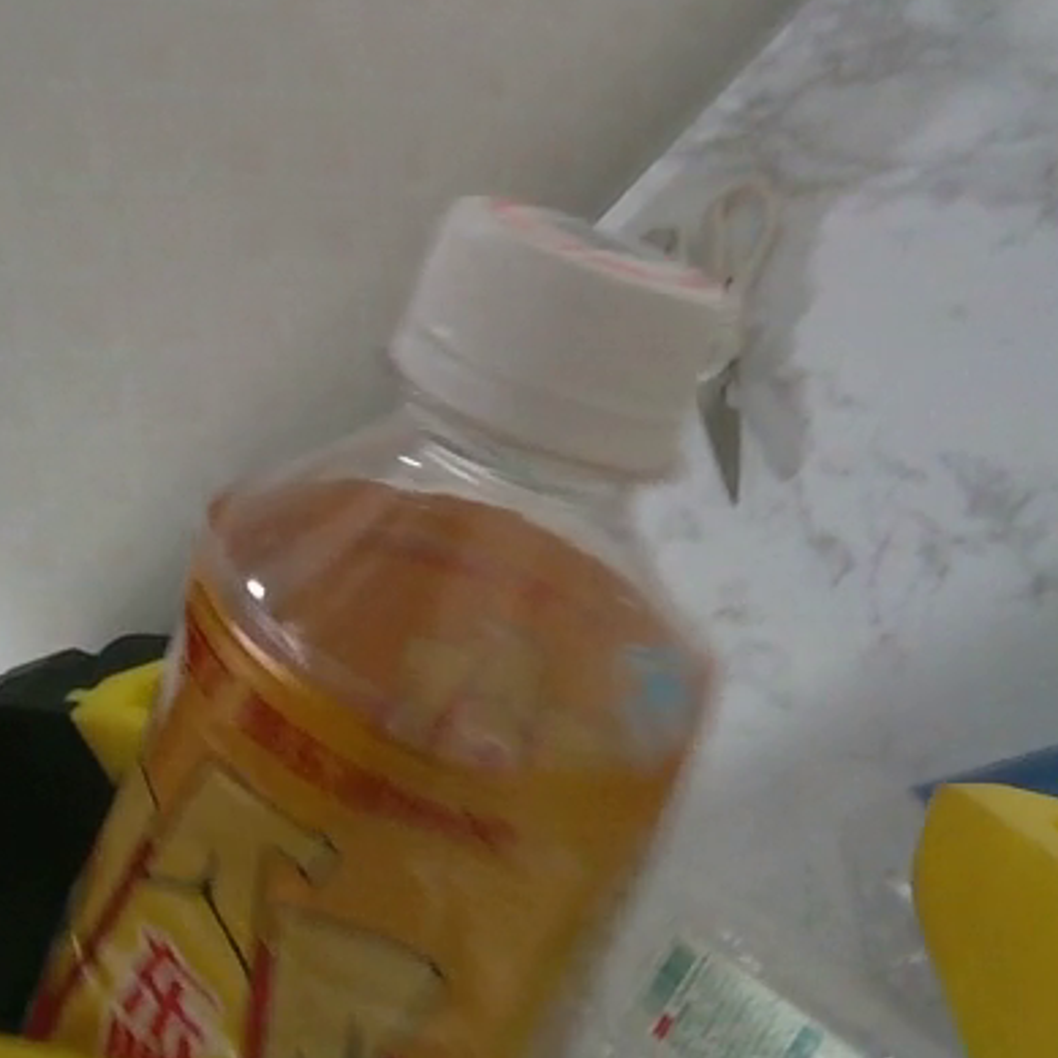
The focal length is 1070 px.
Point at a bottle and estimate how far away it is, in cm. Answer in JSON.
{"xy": [403, 768], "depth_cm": 9.4}
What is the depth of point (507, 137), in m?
0.660
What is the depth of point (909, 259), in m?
0.443
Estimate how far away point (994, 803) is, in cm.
8.4
